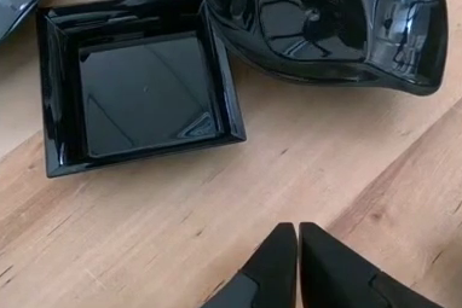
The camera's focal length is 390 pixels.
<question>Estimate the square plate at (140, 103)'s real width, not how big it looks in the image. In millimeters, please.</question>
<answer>~63 mm.</answer>
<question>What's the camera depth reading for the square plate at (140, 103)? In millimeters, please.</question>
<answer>~142 mm.</answer>
